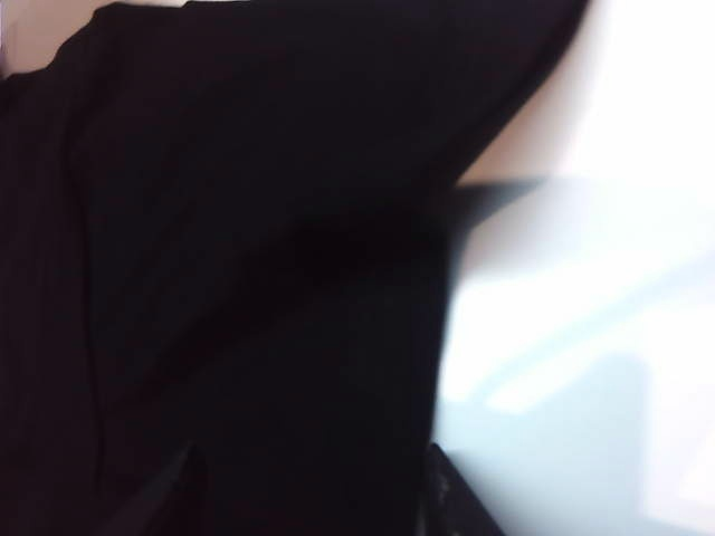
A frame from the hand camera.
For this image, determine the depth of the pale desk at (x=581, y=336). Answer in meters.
0.095 m.
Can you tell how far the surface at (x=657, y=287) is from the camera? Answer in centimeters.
8.9 cm.
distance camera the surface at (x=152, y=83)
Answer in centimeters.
19.4 cm.
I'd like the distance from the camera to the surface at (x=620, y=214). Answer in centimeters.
9.5 cm.
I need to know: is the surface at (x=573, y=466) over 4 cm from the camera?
Yes.
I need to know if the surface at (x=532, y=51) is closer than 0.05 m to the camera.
No.
